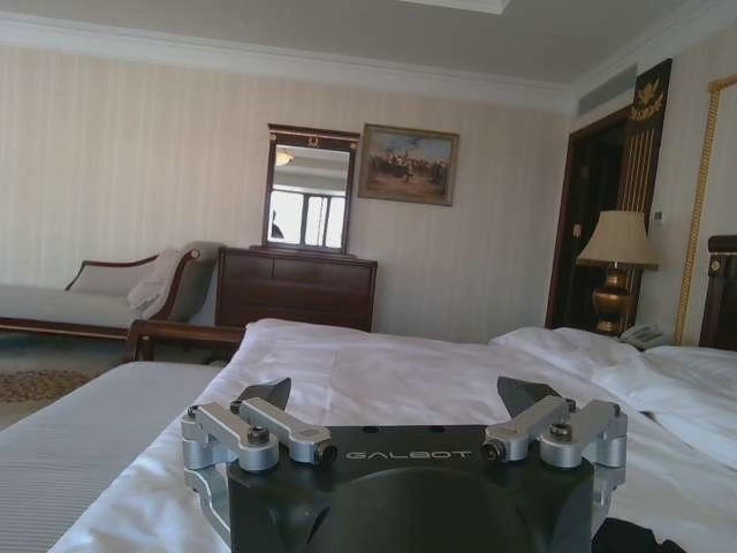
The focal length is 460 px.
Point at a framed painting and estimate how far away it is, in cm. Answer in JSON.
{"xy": [408, 164], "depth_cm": 380.5}
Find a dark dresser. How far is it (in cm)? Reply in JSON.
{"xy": [320, 288], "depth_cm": 336.3}
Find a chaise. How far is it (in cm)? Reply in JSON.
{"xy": [162, 287], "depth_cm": 313.8}
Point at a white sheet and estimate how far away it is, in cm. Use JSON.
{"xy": [354, 377], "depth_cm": 120.6}
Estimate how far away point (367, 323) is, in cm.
341.1
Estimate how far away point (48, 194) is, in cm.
362.6
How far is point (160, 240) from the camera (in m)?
3.72
